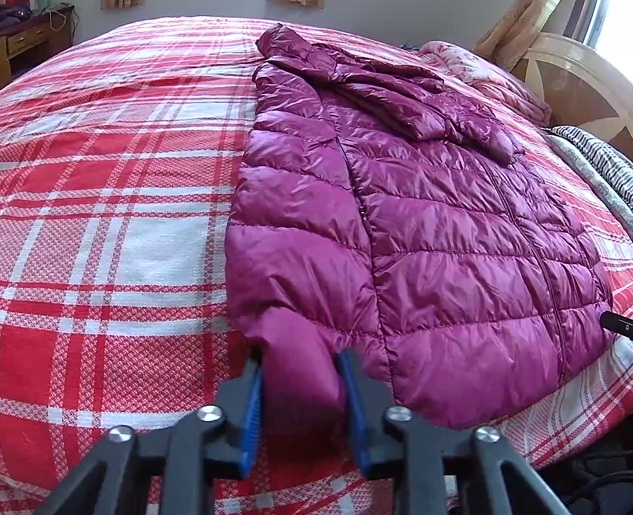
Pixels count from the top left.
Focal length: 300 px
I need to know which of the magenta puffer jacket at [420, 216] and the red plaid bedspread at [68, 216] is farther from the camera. The magenta puffer jacket.
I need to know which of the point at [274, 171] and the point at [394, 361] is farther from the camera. The point at [274, 171].
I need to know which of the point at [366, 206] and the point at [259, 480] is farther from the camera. The point at [366, 206].
